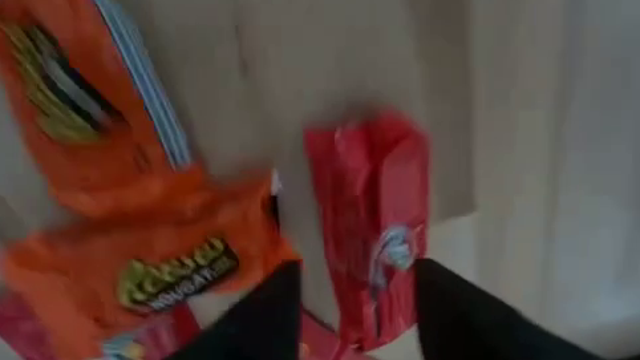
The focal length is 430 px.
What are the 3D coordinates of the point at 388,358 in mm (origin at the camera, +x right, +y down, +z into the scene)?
(28, 72, 171)

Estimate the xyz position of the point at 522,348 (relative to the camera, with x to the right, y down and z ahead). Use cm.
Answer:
(2.9, 2.4, 6.1)

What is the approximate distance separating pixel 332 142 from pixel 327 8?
32 mm

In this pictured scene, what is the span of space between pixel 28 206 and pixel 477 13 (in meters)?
0.131

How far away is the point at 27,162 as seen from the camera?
112mm

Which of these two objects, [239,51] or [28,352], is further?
[28,352]

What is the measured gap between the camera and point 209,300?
0.143 m

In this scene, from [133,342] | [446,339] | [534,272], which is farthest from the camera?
[534,272]

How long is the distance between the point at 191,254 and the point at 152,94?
0.133ft

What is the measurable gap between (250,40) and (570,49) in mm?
83

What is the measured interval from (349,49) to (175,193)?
57mm

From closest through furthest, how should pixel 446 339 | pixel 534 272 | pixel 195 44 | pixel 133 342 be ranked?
1. pixel 446 339
2. pixel 195 44
3. pixel 133 342
4. pixel 534 272

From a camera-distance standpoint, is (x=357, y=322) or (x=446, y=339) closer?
(x=446, y=339)

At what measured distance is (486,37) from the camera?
112 millimetres

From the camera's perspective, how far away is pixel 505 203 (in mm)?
139

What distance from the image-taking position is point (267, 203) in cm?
11.6

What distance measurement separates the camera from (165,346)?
13.5cm

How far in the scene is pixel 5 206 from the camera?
11.7cm

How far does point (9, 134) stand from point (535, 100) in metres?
0.141

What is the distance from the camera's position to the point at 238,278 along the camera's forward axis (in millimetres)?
113

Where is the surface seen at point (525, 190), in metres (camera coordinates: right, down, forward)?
(0.065, 0.004, 0.138)

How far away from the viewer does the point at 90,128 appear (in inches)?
3.67

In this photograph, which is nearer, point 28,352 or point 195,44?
point 195,44
